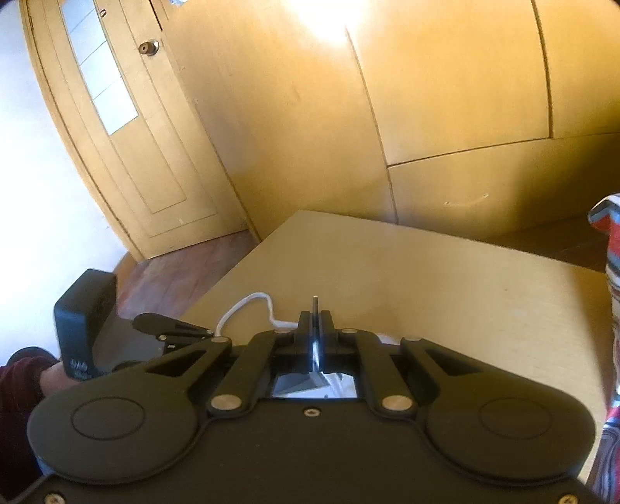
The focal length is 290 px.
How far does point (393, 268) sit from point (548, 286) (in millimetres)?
227

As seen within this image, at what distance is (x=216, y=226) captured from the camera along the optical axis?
4.897 feet

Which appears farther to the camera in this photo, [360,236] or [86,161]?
[86,161]

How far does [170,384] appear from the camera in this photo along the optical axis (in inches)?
2.54

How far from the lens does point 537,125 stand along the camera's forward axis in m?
0.423

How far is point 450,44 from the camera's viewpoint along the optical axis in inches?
13.79

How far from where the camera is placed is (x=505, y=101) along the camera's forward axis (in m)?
0.405

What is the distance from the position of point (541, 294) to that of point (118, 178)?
5.951 feet

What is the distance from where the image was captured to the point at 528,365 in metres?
0.233

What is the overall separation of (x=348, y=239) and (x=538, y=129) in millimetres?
492

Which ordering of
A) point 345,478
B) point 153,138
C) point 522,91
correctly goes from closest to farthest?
point 345,478, point 522,91, point 153,138

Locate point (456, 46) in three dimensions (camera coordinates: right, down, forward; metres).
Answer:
(0.249, -0.373, 0.351)

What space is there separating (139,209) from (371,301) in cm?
158.6

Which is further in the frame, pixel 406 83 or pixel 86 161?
pixel 86 161

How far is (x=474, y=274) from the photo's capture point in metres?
0.345

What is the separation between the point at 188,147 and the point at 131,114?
0.376m

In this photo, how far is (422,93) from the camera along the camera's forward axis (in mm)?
420

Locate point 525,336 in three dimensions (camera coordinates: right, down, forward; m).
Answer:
(0.242, 0.085, 0.256)

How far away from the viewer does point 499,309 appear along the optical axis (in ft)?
0.971

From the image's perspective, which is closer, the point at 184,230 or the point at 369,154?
the point at 369,154

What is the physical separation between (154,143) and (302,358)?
1482 millimetres

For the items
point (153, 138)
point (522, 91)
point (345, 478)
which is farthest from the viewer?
point (153, 138)

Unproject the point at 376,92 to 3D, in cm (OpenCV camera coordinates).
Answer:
(11.0, -28.9, 42.7)
